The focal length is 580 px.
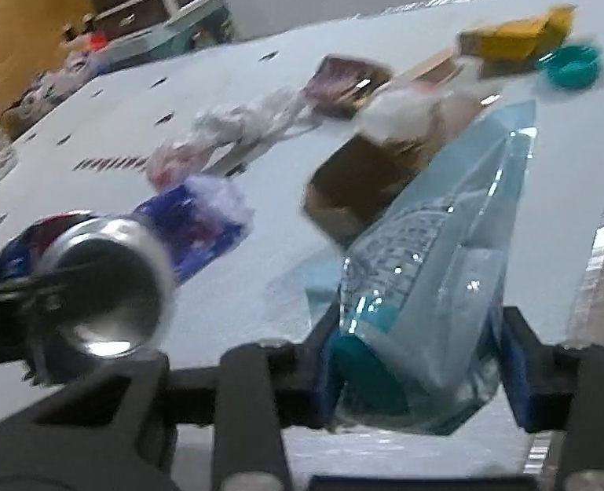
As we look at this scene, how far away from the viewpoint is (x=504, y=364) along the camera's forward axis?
113mm

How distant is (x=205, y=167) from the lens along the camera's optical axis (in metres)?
0.583

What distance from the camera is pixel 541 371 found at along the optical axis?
0.313 ft

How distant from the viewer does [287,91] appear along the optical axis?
0.565 m

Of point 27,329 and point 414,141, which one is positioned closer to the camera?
point 27,329

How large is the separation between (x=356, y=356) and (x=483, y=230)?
4.0 centimetres

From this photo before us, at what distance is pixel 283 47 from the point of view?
0.815m

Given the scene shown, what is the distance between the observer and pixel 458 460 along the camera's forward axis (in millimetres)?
223

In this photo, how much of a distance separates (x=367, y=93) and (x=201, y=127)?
161 mm

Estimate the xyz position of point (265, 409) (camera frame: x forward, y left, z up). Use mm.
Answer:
(81, 6, -23)

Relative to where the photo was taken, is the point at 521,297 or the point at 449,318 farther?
the point at 521,297

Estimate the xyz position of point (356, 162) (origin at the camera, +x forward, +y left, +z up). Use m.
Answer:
(0.354, -0.033, 0.051)

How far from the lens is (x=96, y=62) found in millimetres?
1598

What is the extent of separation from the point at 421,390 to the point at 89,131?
92.5 cm

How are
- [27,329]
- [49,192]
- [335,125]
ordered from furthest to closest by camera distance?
[49,192]
[335,125]
[27,329]

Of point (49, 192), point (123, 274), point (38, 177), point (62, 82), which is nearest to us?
point (123, 274)

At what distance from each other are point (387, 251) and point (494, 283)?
0.078 ft

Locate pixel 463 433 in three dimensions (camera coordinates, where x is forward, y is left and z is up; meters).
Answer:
(0.230, -0.064, -0.080)

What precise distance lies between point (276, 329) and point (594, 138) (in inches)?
9.36

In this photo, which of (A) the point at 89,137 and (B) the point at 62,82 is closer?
(A) the point at 89,137

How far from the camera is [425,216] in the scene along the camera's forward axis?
129 mm

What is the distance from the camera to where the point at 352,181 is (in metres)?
0.356

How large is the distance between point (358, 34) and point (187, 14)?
975 mm
